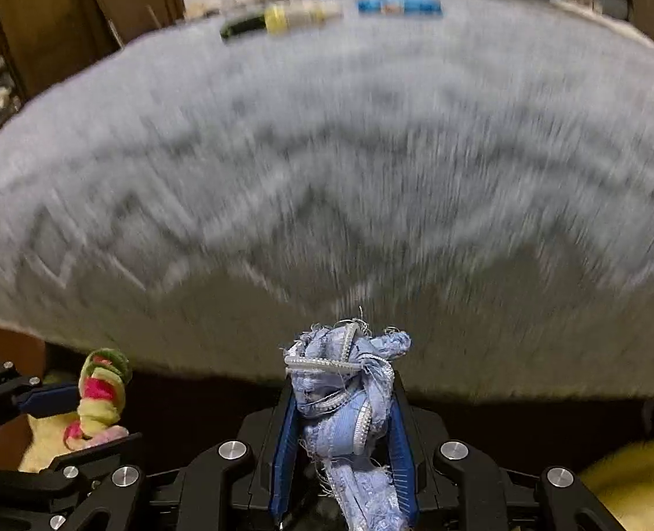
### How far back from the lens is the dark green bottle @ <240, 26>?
~12 in

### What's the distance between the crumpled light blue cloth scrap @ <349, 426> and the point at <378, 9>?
~15 in

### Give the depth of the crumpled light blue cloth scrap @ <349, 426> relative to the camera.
~4 in

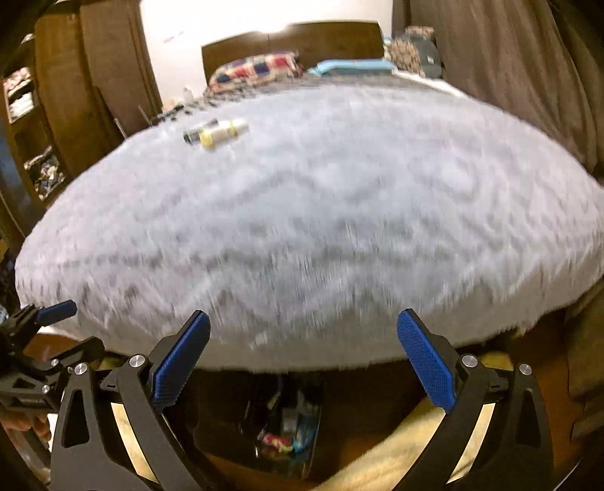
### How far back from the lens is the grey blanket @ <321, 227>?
~6 in

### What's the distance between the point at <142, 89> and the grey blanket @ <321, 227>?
~91 in

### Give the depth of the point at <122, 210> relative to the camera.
~9 in

